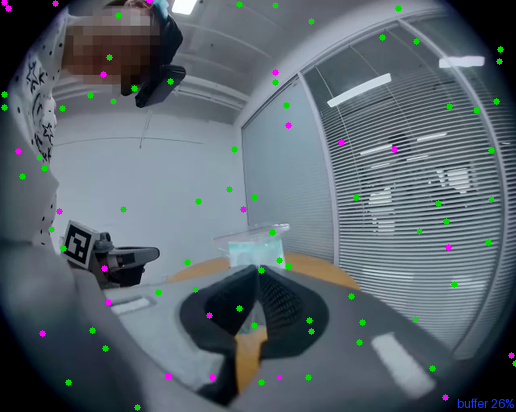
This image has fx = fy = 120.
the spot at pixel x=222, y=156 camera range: 1.86 meters
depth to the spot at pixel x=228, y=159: 1.91 meters
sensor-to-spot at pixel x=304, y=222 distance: 0.96 meters
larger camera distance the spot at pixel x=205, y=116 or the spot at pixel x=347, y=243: the spot at pixel x=205, y=116
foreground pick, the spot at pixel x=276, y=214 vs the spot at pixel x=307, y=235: the spot at pixel x=307, y=235
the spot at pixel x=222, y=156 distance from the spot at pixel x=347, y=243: 1.97 meters
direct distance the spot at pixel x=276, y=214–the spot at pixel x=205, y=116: 2.06 meters
